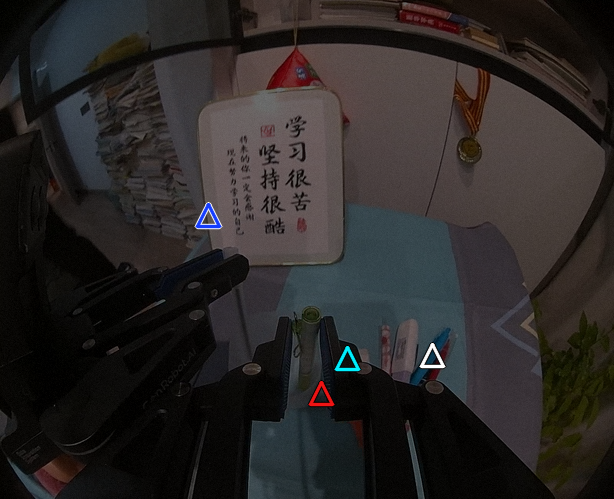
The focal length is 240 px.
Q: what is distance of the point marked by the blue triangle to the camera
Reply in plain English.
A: Close to 31.0 centimeters.
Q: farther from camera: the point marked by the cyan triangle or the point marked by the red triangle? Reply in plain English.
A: the point marked by the red triangle
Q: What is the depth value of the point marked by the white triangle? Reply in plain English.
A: That's 22.0 centimeters.
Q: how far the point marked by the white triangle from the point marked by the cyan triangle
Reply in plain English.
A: It's about 19.3 centimeters.
